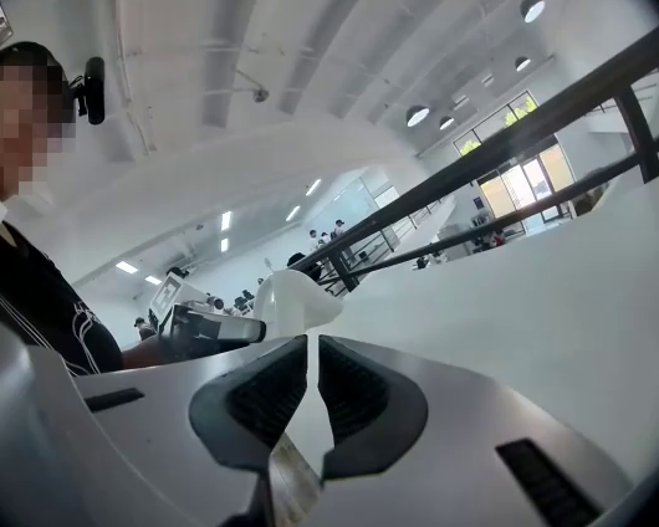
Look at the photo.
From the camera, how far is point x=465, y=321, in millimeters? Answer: approx. 341mm
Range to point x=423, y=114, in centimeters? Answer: approx. 323.9cm
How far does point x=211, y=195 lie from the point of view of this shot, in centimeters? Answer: approx. 257.8cm
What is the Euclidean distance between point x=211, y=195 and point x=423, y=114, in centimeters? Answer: approx. 463.4cm
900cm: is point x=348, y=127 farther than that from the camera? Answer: no
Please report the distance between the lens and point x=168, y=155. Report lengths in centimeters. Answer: approx. 211.2cm
